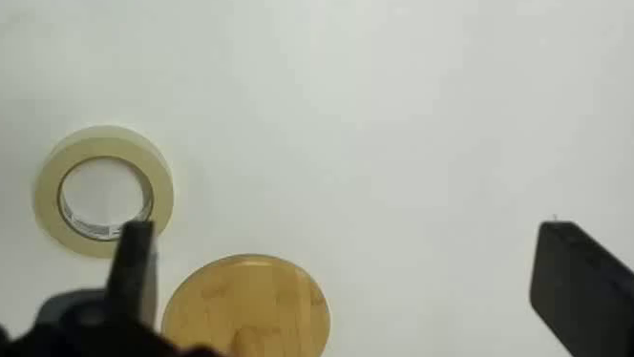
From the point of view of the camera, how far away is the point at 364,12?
1.917ft

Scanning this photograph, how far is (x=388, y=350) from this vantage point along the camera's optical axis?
755mm

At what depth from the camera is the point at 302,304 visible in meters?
0.69

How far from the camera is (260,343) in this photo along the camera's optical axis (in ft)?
2.24

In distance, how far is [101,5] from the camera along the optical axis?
530mm

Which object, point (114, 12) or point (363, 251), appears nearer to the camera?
point (114, 12)

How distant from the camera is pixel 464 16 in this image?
607 millimetres

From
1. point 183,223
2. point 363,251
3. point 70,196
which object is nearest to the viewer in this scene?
point 70,196

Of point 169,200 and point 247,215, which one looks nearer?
point 169,200

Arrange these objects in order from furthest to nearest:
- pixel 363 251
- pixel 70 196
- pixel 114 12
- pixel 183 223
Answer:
pixel 363 251, pixel 183 223, pixel 70 196, pixel 114 12

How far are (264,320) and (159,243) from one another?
0.434 feet

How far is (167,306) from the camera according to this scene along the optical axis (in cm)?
66.7

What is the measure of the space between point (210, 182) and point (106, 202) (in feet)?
0.31

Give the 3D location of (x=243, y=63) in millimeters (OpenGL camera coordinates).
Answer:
(-61, 96, -578)

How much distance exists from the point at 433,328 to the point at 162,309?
28.1 cm

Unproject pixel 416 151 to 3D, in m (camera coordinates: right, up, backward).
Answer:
(0.088, 0.025, -0.654)

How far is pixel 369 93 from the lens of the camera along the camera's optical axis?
618 millimetres

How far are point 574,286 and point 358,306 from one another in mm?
578

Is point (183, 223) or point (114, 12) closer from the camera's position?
point (114, 12)

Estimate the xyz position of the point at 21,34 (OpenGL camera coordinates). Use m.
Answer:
(-0.233, 0.114, -0.525)

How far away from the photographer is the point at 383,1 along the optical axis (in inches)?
23.00

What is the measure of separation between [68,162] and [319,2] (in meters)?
0.24

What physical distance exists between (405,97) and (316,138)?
0.276 ft
